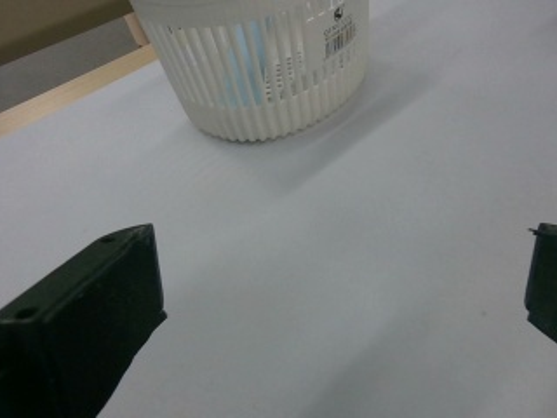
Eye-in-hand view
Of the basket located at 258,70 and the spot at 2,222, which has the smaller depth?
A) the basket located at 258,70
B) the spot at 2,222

A

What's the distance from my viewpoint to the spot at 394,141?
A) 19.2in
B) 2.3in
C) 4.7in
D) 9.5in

D

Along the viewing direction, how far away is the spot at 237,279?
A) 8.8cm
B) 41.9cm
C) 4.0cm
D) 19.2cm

D

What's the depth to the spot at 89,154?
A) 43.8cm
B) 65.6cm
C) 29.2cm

C

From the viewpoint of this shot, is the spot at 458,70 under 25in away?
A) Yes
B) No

A

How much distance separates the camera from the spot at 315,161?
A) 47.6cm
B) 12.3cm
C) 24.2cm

C

